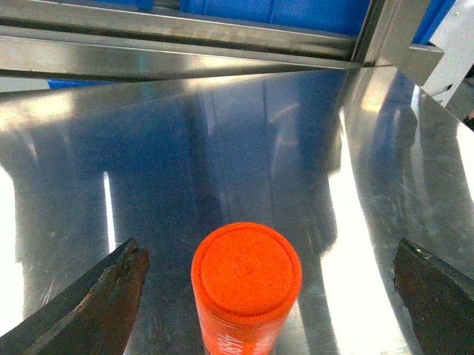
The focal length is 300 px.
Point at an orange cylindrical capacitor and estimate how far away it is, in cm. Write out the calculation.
Pixel: (246, 285)
Endpoints: (192, 288), (300, 288)
Span in the image = 300 − 192 = 108 px
Actual span ≈ 4.3 cm
Depth = focal length × actual span / span in the image = 300 × 4.3 / 108 = 11.9 cm
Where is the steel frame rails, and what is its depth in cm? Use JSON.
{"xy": [185, 44], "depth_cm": 42.5}
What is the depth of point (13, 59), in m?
0.36
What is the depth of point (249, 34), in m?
0.44
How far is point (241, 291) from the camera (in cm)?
11.6
